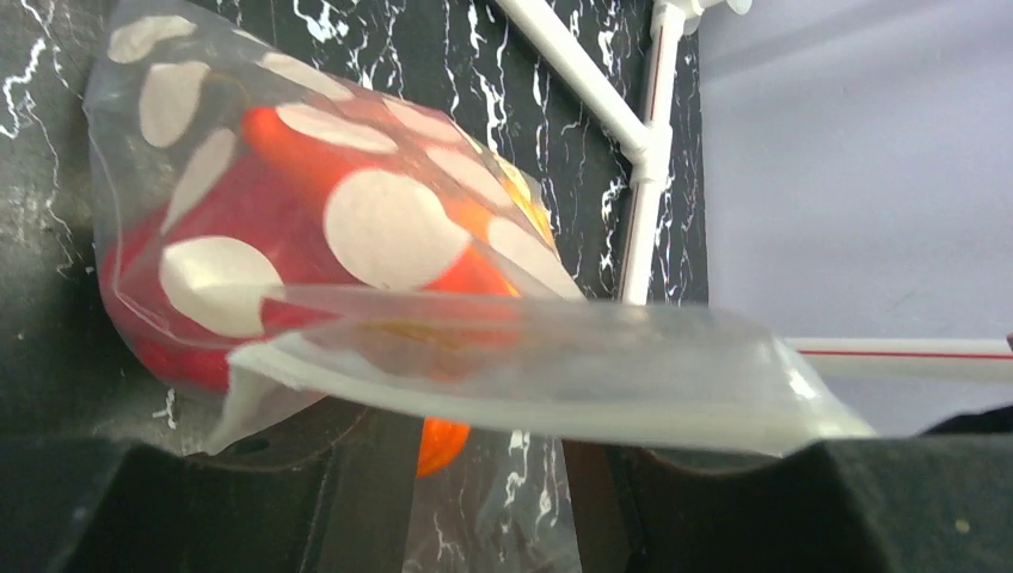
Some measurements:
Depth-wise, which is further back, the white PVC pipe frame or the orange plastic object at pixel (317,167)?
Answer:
the white PVC pipe frame
